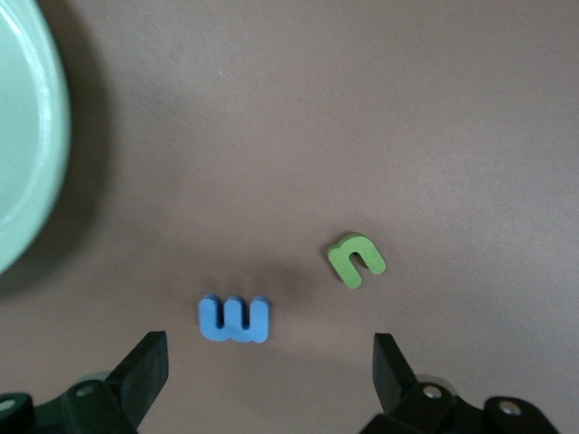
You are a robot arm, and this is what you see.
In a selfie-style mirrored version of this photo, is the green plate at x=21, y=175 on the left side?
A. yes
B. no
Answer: B. no
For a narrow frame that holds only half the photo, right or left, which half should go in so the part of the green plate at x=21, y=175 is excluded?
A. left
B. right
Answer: B. right
